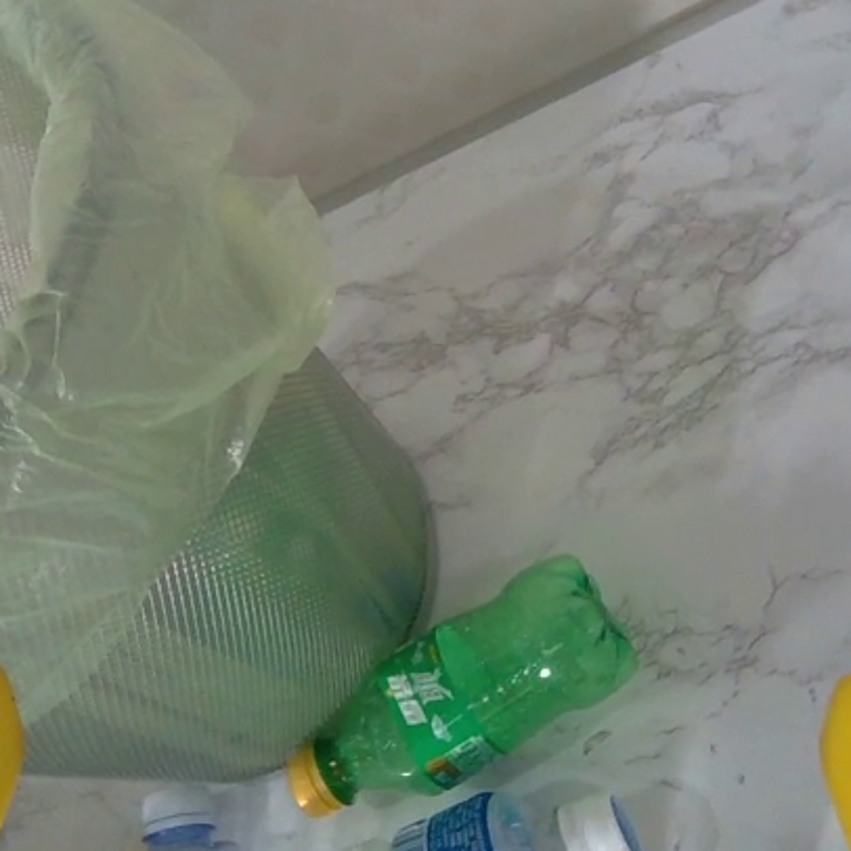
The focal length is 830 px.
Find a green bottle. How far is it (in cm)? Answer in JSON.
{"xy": [466, 692], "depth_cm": 33.3}
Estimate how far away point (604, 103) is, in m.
0.536
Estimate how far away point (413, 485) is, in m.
0.431
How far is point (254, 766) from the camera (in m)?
0.377
